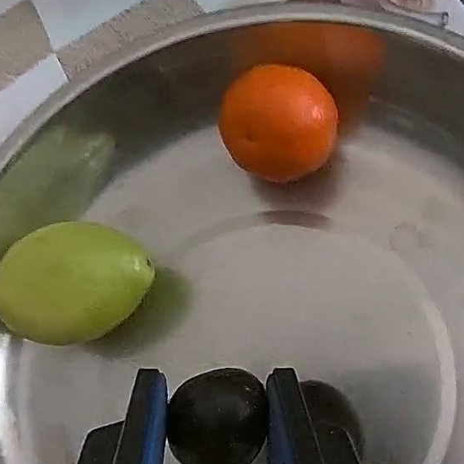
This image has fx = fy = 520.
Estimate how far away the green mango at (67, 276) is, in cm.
16.1
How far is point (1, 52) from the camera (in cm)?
23.8
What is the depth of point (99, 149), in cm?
18.0
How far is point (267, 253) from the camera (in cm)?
16.7
